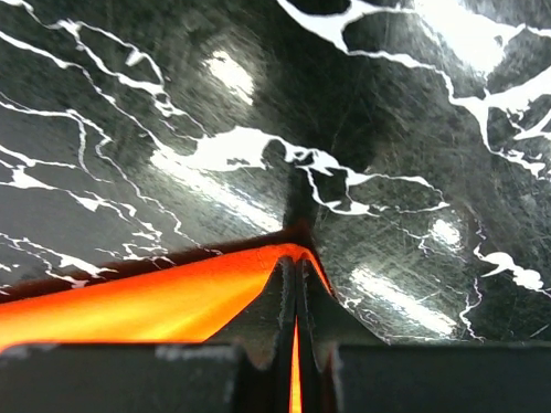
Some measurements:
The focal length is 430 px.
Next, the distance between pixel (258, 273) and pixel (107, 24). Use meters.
Just about 0.088 m.
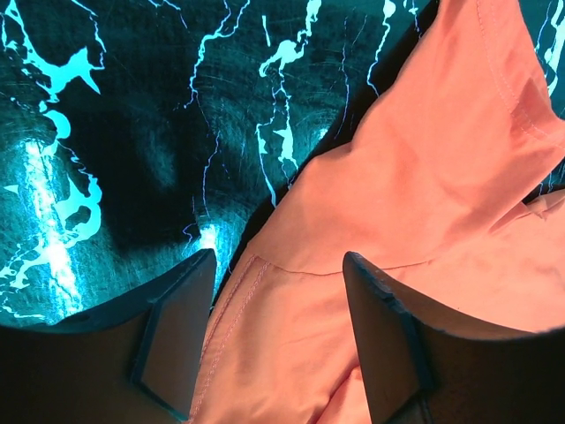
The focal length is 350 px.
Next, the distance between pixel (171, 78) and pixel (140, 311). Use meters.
Just about 0.091 m.
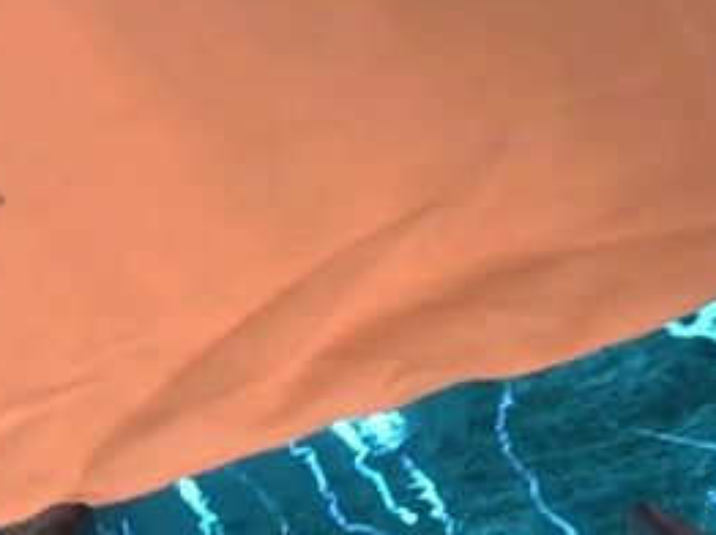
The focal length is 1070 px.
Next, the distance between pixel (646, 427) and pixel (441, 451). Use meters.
Just about 0.049 m.
